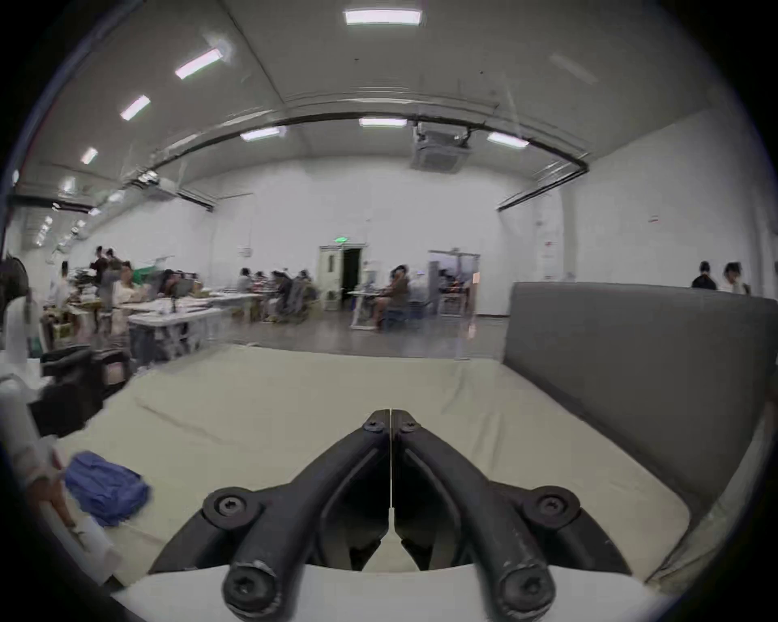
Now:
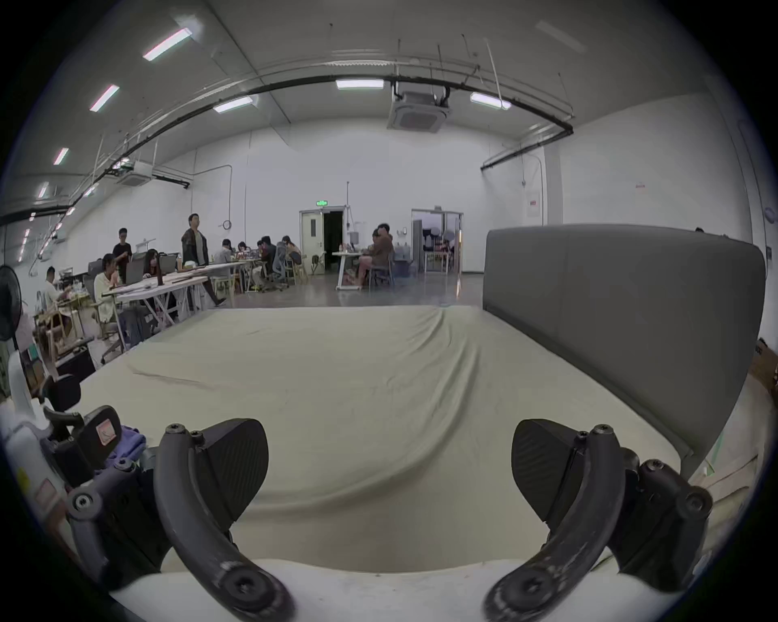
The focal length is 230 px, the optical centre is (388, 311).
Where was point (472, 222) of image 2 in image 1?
[487, 263]
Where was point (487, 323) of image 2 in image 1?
[508, 381]
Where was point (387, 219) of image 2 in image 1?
[404, 260]
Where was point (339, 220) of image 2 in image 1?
[357, 258]
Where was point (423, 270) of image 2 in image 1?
[438, 312]
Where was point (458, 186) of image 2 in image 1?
[475, 228]
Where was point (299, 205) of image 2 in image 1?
[318, 240]
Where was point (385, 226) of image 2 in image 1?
[403, 268]
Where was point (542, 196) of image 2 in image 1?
[558, 237]
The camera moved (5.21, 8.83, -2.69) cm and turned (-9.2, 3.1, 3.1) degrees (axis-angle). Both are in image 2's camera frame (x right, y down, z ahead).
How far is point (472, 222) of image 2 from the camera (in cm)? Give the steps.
In image 1: (487, 263)
Lens distortion: too large to triangulate
Depth by eye ≈ 697.8 cm
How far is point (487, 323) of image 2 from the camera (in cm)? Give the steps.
In image 1: (508, 381)
Lens distortion: too large to triangulate
Depth by eye ≈ 112.5 cm
